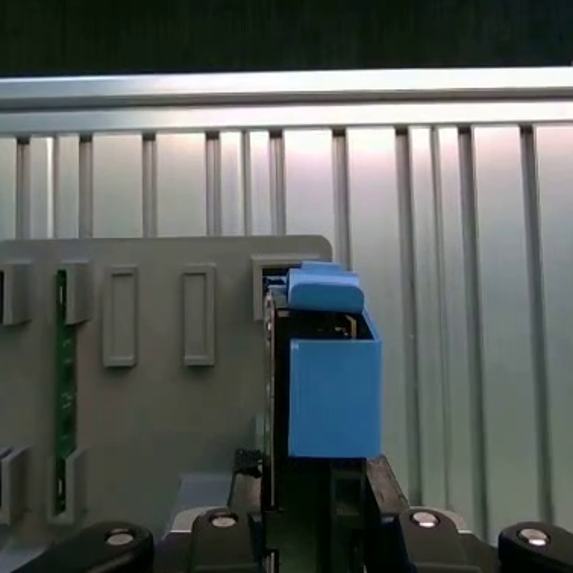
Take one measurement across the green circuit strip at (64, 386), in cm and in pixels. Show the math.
Real size ~ 13.5 cm
Edge pixels: (63, 511), (66, 273)
Size in the image = sqrt((66 - 63)**2 + (511 - 273)**2) = 238 px
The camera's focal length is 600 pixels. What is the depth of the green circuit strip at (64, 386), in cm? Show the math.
Distance from the camera = focal length * real size / size in the image = 600 * 13.5 / 238 = 34.0 cm
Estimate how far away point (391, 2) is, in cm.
122.0
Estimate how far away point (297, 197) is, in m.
0.375
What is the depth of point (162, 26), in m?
1.208
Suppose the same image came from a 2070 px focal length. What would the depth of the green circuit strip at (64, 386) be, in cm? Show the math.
Distance from the camera = focal length * real size / size in the image = 2070 * 13.5 / 238 = 117.4 cm
